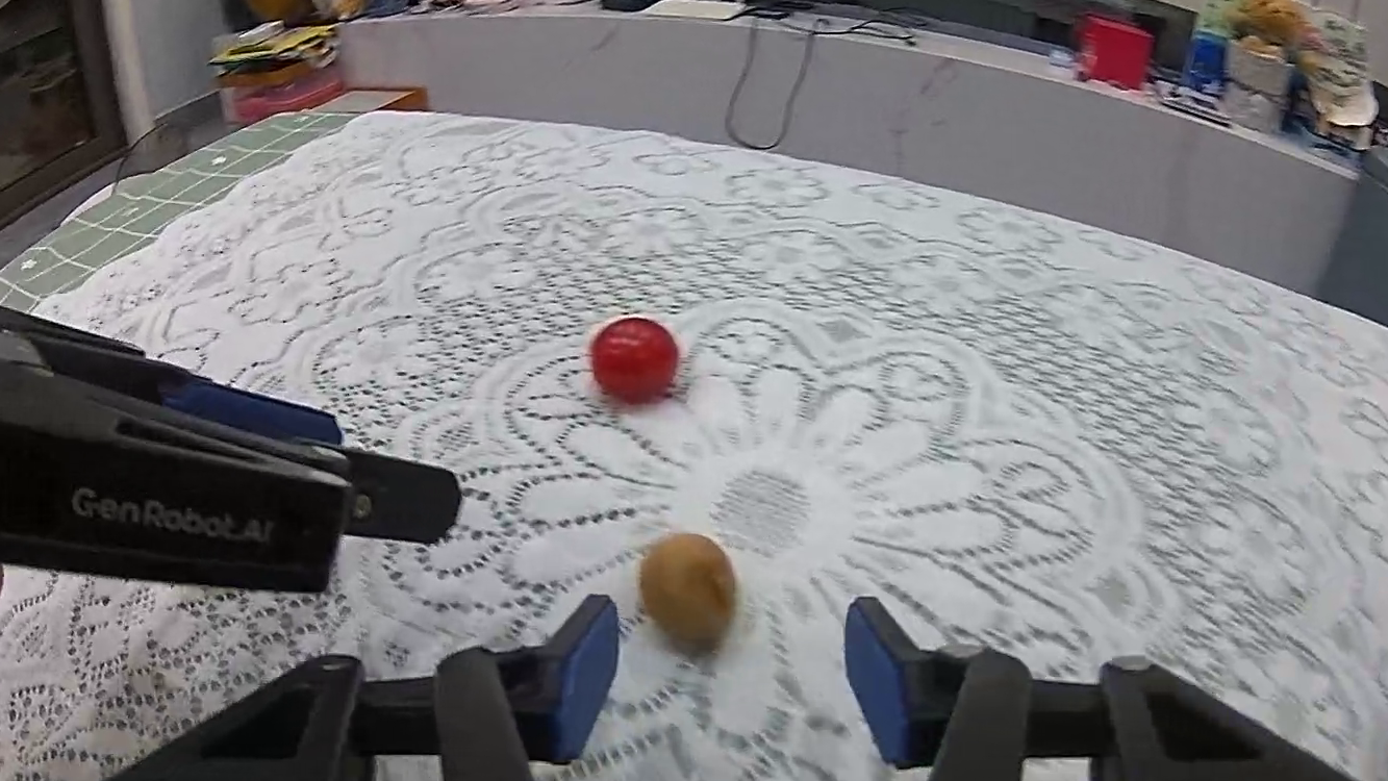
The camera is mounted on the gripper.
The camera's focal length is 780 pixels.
Q1. in the photo, does the red fruit at <632, 354> have to go down or up to get to the brown kiwi-like fruit at <690, 594>?
A1. down

Q2. is a 6 centimeters opening between the fingers too small for the red fruit at <632, 354>? True or false?
A2. false

